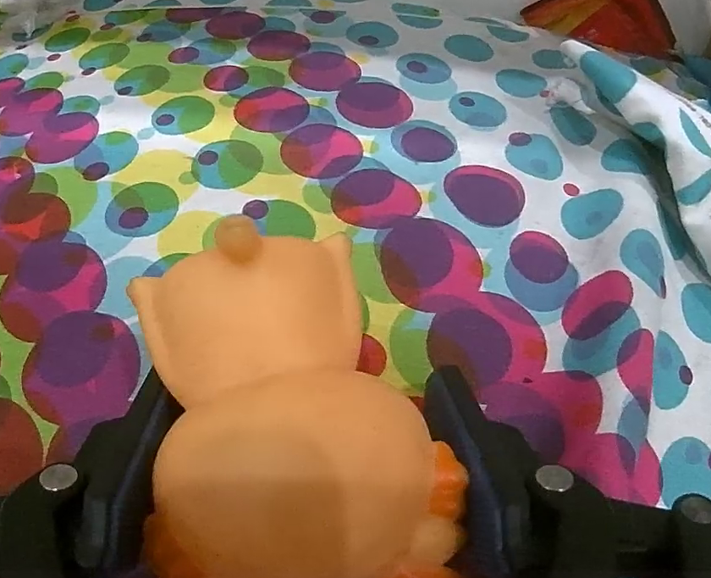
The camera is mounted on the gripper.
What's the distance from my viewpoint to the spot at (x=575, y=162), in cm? I'd say 18 centimeters.
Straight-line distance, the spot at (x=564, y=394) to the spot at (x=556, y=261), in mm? Straight line: 46 millimeters.
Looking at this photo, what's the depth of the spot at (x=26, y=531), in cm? I'd estimate 6 centimeters.
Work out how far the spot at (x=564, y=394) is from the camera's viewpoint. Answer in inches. The camera is 5 inches from the spot at (x=564, y=394).
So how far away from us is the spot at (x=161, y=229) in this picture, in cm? Roughly 15 centimeters.
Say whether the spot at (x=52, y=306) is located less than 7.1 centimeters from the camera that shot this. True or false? False.
